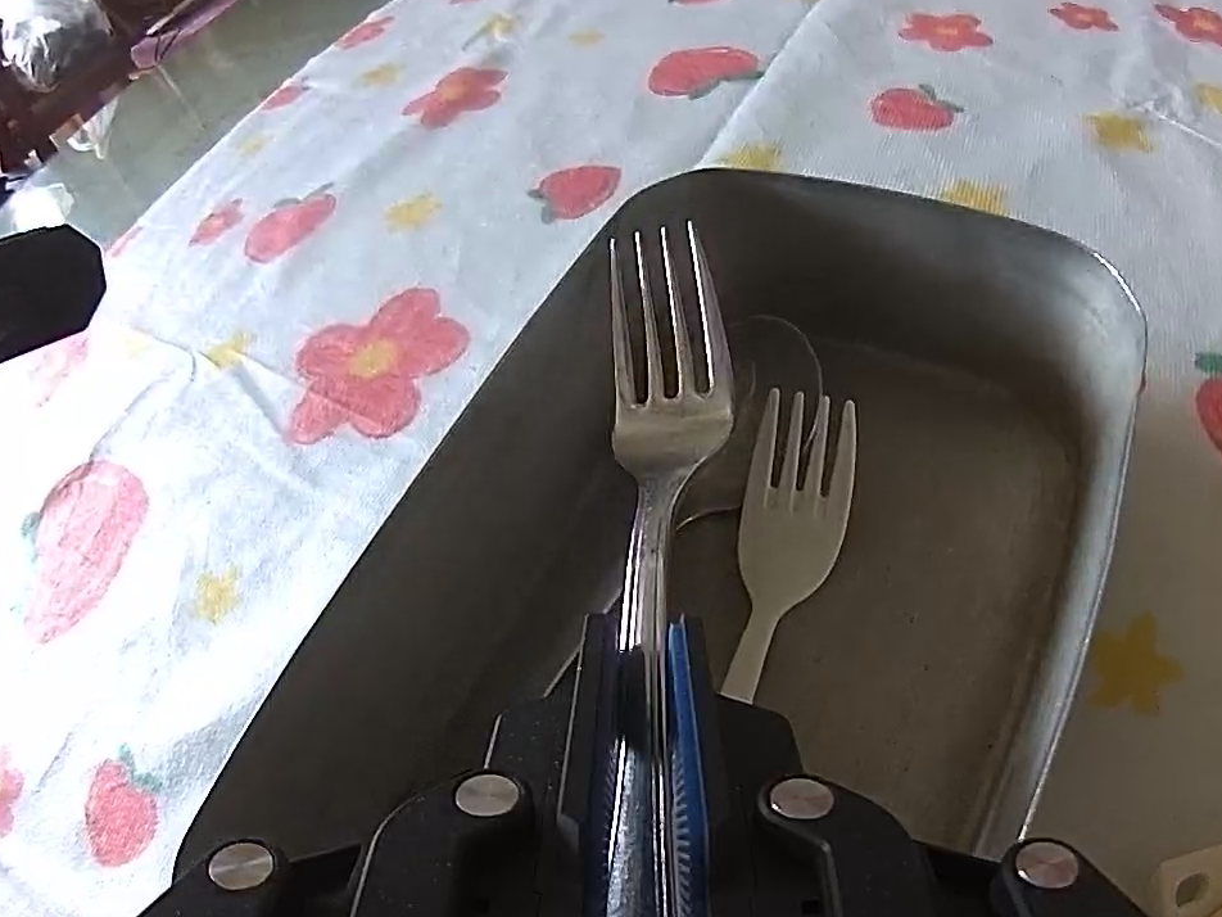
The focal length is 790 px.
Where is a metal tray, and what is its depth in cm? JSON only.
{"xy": [983, 343], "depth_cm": 18.1}
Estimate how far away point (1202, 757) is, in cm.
12.9
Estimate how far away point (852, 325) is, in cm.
19.9
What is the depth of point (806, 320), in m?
0.203
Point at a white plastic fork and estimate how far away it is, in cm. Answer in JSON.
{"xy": [791, 529], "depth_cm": 17.4}
